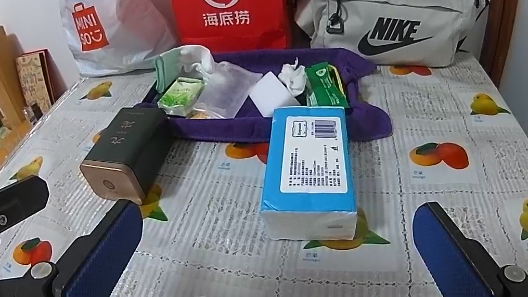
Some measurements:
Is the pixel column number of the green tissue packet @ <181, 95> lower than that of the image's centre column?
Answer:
yes
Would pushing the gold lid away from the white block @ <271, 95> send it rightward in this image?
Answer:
no
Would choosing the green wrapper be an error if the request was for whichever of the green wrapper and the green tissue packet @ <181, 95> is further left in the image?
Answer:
yes
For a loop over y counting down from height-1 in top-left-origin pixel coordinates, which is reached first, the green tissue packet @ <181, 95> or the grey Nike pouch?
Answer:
the green tissue packet
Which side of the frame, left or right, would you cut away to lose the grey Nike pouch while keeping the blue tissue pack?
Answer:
right
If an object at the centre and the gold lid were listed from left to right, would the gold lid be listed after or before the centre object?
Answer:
before
